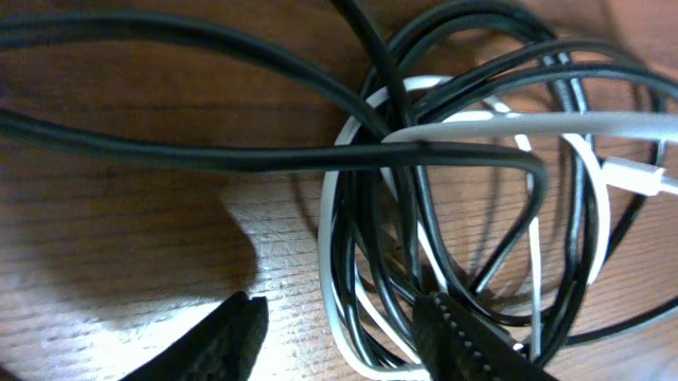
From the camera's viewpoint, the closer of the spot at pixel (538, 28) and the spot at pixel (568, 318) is the spot at pixel (538, 28).
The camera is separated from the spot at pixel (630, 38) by one hundred twenty-nine millimetres.
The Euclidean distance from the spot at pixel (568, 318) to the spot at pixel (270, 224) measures one hundred thirty-six millimetres.
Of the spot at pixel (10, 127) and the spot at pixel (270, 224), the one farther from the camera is the spot at pixel (270, 224).
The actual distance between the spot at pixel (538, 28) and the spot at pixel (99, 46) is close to one hundred twenty millimetres.
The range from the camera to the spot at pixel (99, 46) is sixty-eight millimetres.
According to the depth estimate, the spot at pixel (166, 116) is seventy-seven millimetres from the camera.
